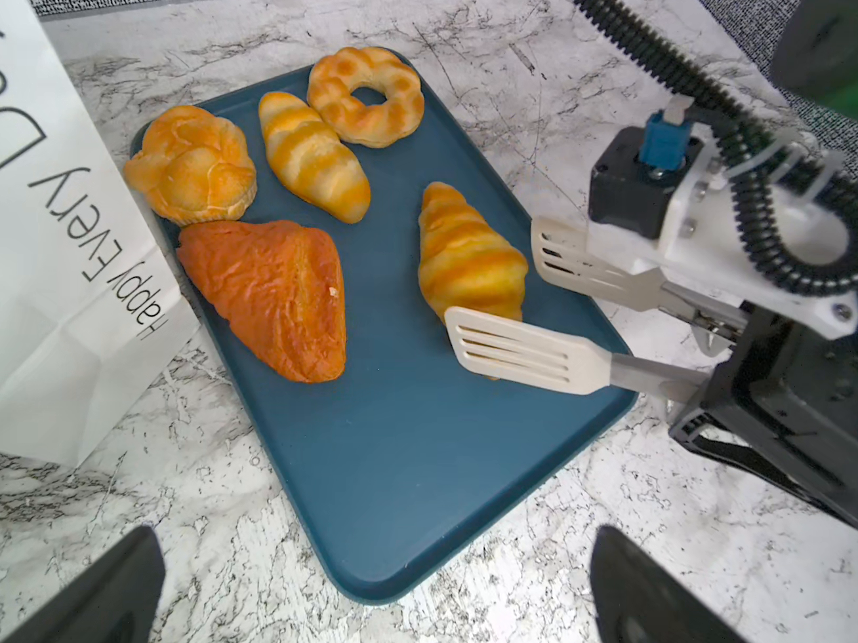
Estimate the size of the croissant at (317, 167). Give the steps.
Real span ~ 12.5 cm
Edge pixels: (259, 106), (364, 215)
Apparent span = sqrt((364 - 259)**2 + (215 - 106)**2) = 151 px
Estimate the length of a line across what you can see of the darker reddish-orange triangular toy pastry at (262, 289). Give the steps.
Real span ~ 8.7 cm
Edge pixels: (262, 224), (262, 360)
Apparent span = 360 - 224 = 136 px
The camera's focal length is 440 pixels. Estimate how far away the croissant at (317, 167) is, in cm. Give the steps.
Distance = focal length * real span / apparent span = 440 * 12.5 / 151 = 36.4 cm
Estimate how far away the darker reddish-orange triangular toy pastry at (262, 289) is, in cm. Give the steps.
Distance = focal length * real span / apparent span = 440 * 8.7 / 136 = 28.1 cm
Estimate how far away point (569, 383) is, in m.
0.23
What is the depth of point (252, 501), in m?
0.28
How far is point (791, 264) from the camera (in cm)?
13.9
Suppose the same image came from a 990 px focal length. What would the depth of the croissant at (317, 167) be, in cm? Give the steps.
Distance = focal length * real span / apparent span = 990 * 12.5 / 151 = 82.0 cm
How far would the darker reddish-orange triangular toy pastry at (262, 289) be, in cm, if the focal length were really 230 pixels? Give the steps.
Distance = focal length * real span / apparent span = 230 * 8.7 / 136 = 14.7 cm
